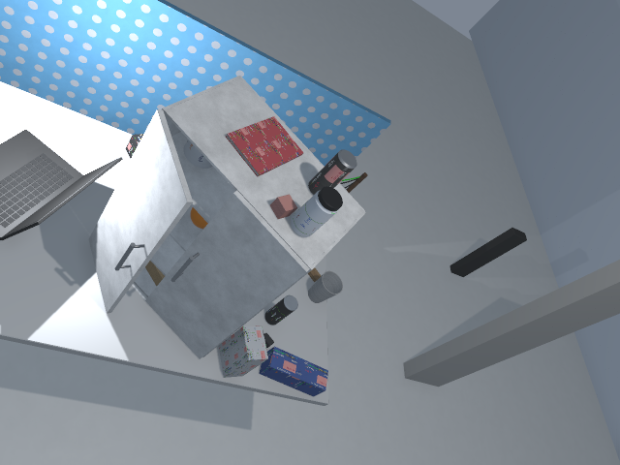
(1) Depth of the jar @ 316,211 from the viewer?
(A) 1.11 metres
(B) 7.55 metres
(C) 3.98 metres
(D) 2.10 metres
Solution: A
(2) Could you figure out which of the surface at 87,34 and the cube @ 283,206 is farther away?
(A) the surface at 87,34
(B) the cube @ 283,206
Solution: A
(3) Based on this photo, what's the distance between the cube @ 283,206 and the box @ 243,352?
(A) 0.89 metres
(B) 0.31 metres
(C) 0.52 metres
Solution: C
